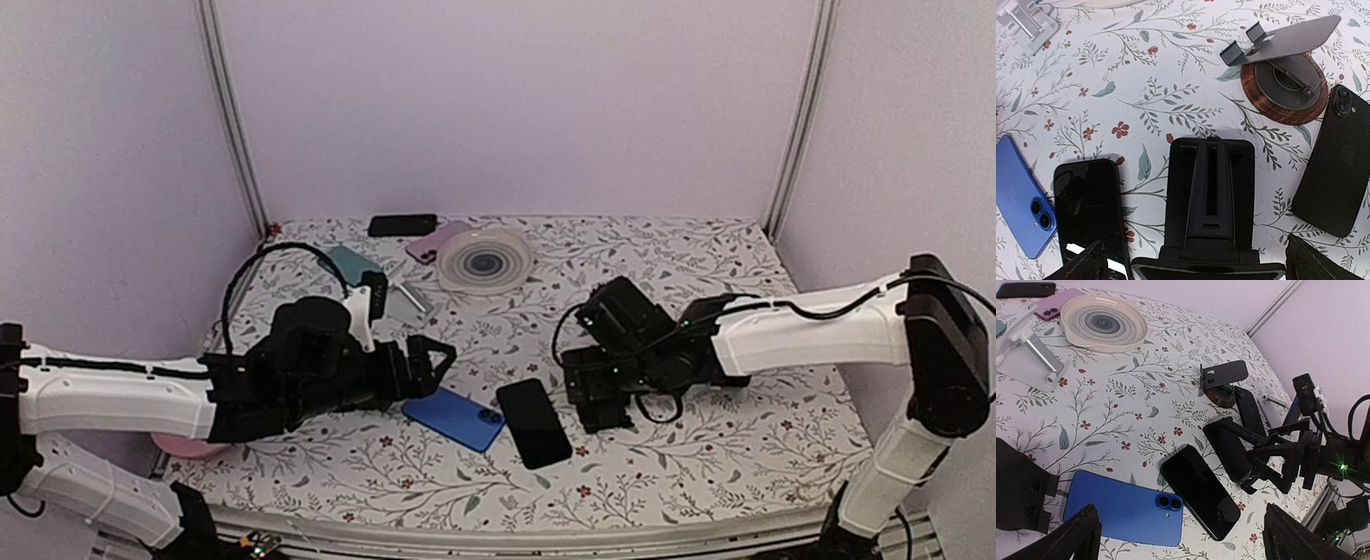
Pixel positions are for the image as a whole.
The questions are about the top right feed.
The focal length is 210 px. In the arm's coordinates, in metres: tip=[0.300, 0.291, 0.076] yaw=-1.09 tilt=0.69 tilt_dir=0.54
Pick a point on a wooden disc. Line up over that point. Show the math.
Wooden disc: pixel (1282, 80)
Going straight down, the gripper lands at: (1196, 253)
Offset right in the picture ≈ 0.080 m
Offset up in the picture ≈ 0.128 m
Picture right, in the arm's axes = (cos(yaw), sin(yaw)) = (cos(-1.09), sin(-1.09)) = (0.462, -0.887)
Picture up, in the arm's axes = (-sin(yaw), cos(yaw)) = (0.887, 0.462)
Move = offset right × picture right + offset up × picture up = 0.080 × (0.462, -0.887) + 0.128 × (0.887, 0.462) = (0.150, -0.012) m
Target = tip + move = (0.300, 0.291) + (0.150, -0.012) = (0.450, 0.279) m
Length of the move = √(0.150² + (-0.012)²) = 0.150 m
Lined up before the move (within 0.02 m)? 0.150 ≥ 0.02, so no
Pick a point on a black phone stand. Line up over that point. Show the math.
Black phone stand: pixel (1208, 190)
Going straight down, the gripper lands at: (1196, 253)
Offset right in the picture ≈ 0.007 m
Offset up in the picture ≈ 0.033 m
Picture right, in the arm's axes = (cos(yaw), sin(yaw)) = (cos(-1.09), sin(-1.09)) = (0.462, -0.887)
Picture up, in the arm's axes = (-sin(yaw), cos(yaw)) = (0.887, 0.462)
Move = offset right × picture right + offset up × picture up = 0.007 × (0.462, -0.887) + 0.033 × (0.887, 0.462) = (0.033, 0.009) m
Target = tip + move = (0.300, 0.291) + (0.033, 0.009) = (0.333, 0.300) m
Length of the move = √(0.033² + 0.009²) = 0.034 m
Lined up before the move (within 0.02 m)? 0.034 ≥ 0.02, so no
